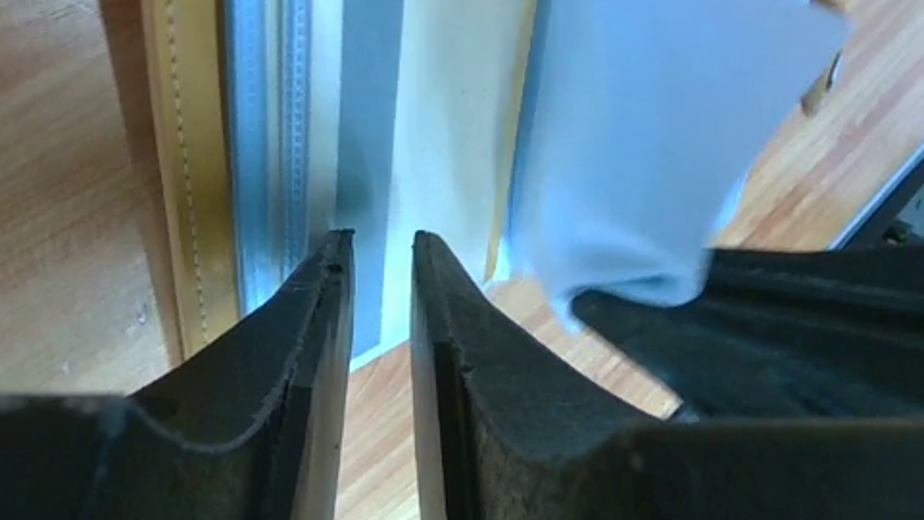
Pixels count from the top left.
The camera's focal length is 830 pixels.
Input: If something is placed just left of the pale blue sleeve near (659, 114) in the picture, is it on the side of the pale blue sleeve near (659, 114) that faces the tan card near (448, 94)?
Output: yes
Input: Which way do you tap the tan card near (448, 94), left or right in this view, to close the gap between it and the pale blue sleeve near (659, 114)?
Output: right
